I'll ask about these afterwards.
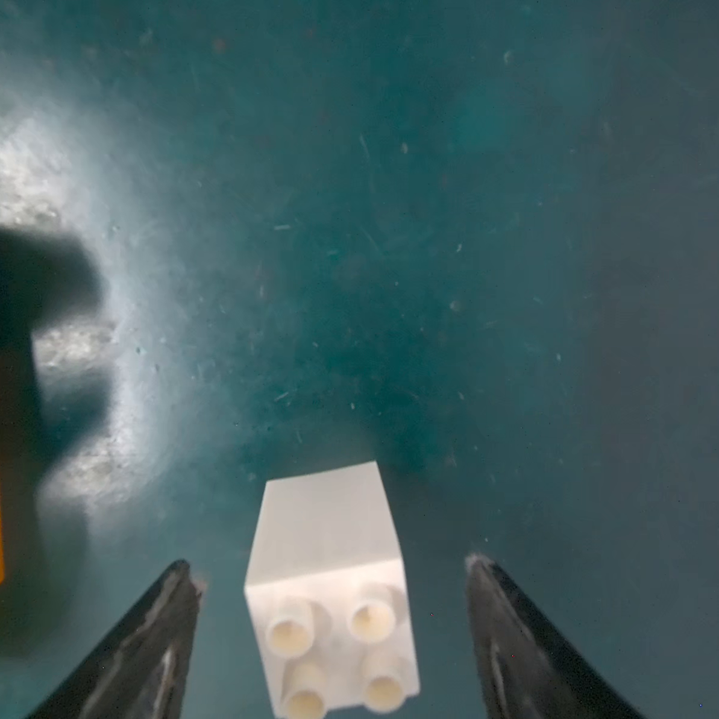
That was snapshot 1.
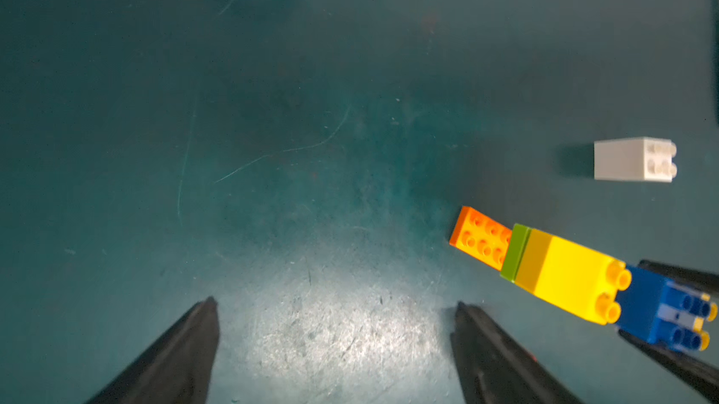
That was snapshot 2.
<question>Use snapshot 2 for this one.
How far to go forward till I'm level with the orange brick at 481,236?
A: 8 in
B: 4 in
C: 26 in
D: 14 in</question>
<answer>B</answer>
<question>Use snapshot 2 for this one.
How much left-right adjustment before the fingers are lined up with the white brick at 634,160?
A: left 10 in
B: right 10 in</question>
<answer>B</answer>
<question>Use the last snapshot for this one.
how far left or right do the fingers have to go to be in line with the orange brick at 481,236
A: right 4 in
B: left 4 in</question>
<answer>A</answer>
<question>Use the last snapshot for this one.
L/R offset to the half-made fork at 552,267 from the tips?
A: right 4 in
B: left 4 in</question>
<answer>A</answer>
